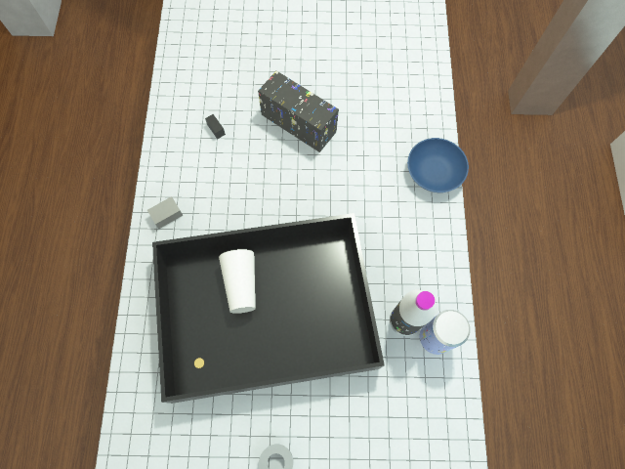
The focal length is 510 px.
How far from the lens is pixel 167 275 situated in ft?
3.442

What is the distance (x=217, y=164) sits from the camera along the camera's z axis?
1.139 m

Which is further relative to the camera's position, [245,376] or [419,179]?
[419,179]

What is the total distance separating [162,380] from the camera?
0.910 m

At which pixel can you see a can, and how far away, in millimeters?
(444,332), 897 millimeters

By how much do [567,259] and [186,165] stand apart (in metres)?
1.445

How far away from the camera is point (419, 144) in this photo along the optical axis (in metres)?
1.125

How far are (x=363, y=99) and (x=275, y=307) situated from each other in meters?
0.531

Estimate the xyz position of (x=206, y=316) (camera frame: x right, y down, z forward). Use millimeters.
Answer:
(-211, 163, 1022)

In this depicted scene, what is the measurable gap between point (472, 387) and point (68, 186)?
5.382 ft

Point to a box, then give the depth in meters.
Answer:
(298,110), 1.078 meters

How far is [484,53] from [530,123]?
37.4 centimetres

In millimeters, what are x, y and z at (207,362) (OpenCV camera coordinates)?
(-203, 249, 991)

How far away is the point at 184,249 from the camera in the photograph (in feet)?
3.423

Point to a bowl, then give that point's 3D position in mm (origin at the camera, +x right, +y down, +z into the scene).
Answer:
(437, 165), at (279, -153, 1140)

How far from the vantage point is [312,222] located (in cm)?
101.5

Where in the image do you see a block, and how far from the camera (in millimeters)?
(165, 212), 1068 millimeters

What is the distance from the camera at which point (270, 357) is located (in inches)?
39.22

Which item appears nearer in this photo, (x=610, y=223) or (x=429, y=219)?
(x=429, y=219)

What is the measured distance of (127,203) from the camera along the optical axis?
6.332 feet

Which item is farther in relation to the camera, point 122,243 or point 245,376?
point 122,243
